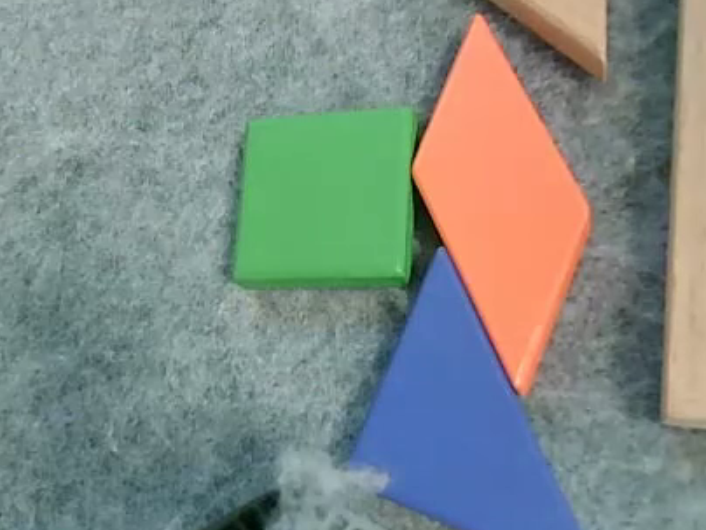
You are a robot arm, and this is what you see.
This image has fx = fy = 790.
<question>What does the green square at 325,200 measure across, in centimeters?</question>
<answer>3.7 centimeters</answer>
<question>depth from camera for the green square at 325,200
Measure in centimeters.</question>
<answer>15.6 centimeters</answer>
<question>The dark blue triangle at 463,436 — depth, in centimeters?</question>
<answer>13.8 centimeters</answer>
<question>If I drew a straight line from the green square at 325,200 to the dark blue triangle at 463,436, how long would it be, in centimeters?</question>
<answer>5.5 centimeters</answer>
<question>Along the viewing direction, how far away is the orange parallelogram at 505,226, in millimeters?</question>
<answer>143 millimeters</answer>
